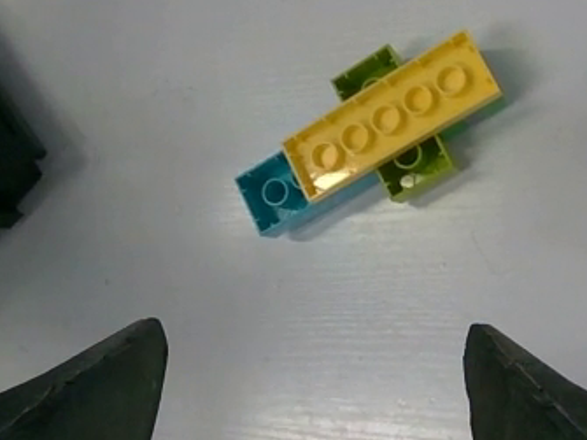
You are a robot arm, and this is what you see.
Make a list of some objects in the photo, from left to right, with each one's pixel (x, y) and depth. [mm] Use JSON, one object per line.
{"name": "blue toy brick", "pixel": [275, 202], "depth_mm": 331}
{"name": "green toy brick", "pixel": [423, 165], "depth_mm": 311}
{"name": "yellow toy brick", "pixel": [442, 86], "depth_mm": 294}

